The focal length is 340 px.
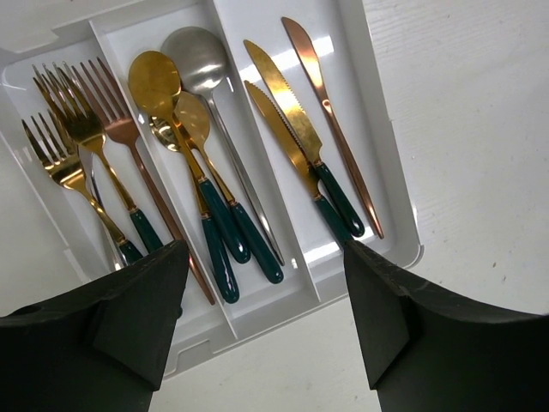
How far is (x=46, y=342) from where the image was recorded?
0.060m

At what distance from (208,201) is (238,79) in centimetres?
9.9

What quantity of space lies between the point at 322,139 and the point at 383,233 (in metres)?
0.112

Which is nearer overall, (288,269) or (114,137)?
(114,137)

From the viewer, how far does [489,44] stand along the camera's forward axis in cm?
31.2

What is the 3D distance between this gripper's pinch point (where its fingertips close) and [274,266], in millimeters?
155

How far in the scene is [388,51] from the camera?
11.51 inches

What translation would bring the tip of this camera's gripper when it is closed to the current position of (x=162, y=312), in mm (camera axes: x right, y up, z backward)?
(-34, -19, 32)

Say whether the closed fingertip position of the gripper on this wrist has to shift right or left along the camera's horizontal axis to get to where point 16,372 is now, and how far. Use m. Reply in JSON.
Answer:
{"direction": "left", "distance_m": 0.038}

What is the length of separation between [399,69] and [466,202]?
0.156 meters

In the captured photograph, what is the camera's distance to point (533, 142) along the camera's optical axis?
0.350 m

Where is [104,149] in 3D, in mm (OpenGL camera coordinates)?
(-133, 47, -257)

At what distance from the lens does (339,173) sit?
306mm

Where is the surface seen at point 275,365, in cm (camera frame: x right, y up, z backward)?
(-0.1, -16.1, -34.9)

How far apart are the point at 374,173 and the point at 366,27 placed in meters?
0.123

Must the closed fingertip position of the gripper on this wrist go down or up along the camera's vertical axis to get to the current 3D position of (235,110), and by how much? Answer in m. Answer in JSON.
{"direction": "up", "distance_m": 0.097}

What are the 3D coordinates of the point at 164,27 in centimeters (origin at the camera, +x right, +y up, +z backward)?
(-8.4, 13.6, -24.7)

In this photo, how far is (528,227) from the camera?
1.239 ft

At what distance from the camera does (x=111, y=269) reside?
28.0 cm

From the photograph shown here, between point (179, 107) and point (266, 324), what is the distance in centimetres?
19.4

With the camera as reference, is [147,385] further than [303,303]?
No

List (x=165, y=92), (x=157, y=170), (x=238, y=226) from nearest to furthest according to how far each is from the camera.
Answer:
1. (x=165, y=92)
2. (x=157, y=170)
3. (x=238, y=226)

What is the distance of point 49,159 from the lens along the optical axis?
0.783 feet

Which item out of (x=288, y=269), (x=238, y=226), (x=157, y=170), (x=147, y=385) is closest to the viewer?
(x=147, y=385)

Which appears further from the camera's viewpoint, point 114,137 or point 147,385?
point 114,137

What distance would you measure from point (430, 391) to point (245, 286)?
251mm

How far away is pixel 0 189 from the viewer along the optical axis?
253 millimetres
